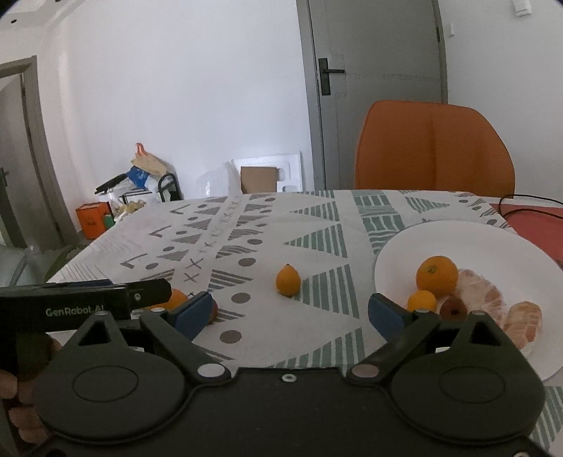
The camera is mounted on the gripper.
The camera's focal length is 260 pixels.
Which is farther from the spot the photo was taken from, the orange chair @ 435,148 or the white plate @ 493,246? the orange chair
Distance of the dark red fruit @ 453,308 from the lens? about 0.168 m
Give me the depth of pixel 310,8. about 1.133 m
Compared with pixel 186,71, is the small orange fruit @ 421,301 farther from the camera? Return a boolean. false
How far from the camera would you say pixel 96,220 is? about 1.927 m
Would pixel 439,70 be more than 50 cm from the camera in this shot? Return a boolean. true
